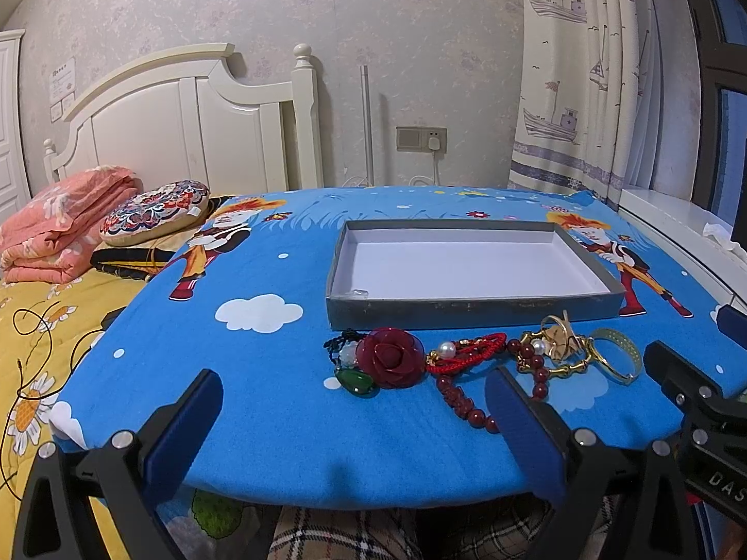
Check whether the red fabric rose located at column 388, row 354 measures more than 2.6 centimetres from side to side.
Yes

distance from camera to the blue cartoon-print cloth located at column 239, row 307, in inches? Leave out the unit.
11.8

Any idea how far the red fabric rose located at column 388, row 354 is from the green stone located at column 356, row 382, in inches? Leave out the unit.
1.1

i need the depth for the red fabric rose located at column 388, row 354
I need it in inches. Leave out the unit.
8.1

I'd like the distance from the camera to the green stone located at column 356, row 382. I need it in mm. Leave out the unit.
208

